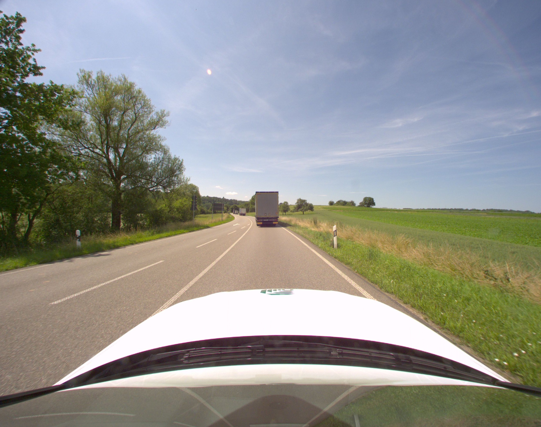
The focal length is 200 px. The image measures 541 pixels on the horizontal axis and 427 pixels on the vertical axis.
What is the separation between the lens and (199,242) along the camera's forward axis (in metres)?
11.3

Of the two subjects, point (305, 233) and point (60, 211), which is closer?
point (305, 233)

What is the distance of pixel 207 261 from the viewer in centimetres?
649

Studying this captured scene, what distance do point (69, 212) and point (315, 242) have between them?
17.7 metres

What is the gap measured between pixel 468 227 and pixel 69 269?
42330 millimetres

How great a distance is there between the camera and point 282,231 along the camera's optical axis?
54.9 ft

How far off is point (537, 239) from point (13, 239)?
126 ft

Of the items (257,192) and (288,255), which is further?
(257,192)

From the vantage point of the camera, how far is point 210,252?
323 inches

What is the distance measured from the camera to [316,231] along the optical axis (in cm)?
1442

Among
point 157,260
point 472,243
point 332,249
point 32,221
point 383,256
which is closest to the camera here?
point 383,256

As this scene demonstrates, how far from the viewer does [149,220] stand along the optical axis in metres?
26.1

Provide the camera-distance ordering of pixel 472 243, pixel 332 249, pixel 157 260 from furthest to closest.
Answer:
pixel 472 243, pixel 332 249, pixel 157 260

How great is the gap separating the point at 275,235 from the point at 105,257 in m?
8.96

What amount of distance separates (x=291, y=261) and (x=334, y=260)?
4.53ft

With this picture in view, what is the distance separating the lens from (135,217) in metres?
22.6

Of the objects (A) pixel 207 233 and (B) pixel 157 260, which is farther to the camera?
(A) pixel 207 233

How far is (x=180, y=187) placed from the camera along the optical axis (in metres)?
27.1

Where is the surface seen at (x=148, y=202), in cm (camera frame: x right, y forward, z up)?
(-1429, 2293, 110)

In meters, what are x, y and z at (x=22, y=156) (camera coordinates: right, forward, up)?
(-11.26, 9.03, 2.48)

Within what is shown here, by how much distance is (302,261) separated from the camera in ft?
21.3

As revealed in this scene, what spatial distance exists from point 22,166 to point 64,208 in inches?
245

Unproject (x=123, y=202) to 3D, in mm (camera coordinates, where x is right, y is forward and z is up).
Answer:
(-15668, 20957, 989)
